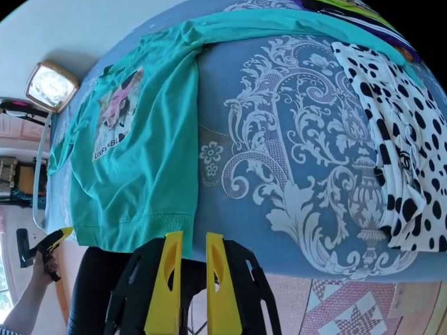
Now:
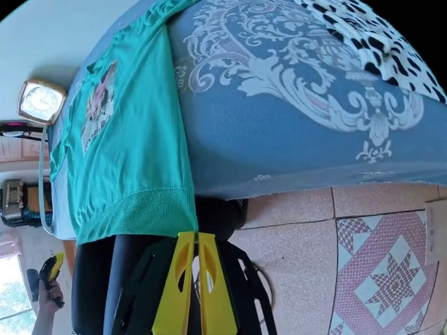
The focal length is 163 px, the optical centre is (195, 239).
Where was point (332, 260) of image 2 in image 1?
[303, 302]
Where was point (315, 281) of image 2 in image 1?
[285, 317]
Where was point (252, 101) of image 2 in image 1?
[273, 234]
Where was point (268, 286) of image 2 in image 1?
hidden
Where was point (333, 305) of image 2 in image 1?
out of view
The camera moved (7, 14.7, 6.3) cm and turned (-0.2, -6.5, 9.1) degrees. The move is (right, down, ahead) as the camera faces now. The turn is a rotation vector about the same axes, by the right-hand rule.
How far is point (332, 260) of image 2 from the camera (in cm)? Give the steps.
Same point in image 1: (303, 302)
Lens distortion: too large to triangulate
Depth by eye ≈ 63.7 cm
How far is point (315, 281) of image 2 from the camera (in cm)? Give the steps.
Same point in image 1: (285, 317)
Lens distortion: too large to triangulate
Depth by eye ≈ 70.3 cm
